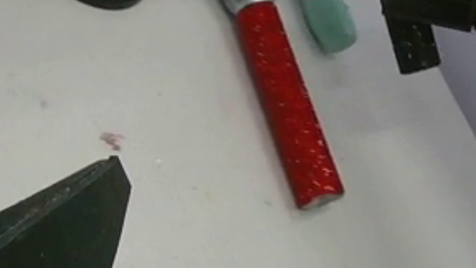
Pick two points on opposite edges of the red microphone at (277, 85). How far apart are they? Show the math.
Actual size ≈ 4.0 cm
Endpoints: (258, 92), (302, 76)
Size in pixels = √((302 − 258)² + (92 − 76)²) = 47 px
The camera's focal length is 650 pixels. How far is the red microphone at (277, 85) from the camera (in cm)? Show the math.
Depth = focal length × actual size / size in pixels = 650 × 4.0 / 47 = 55.3 cm
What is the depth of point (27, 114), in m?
0.393
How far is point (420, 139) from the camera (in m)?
0.762
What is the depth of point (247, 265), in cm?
46.5
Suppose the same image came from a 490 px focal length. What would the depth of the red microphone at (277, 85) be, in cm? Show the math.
Depth = focal length × actual size / size in pixels = 490 × 4.0 / 47 = 41.7 cm
